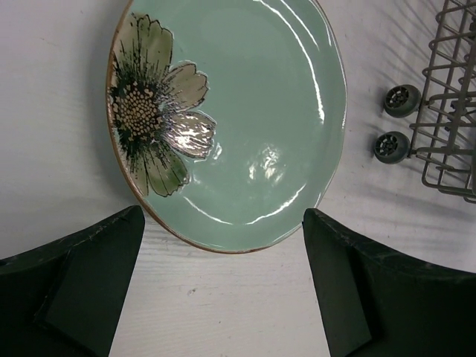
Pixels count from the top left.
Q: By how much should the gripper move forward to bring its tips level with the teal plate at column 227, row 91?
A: 100 millimetres.
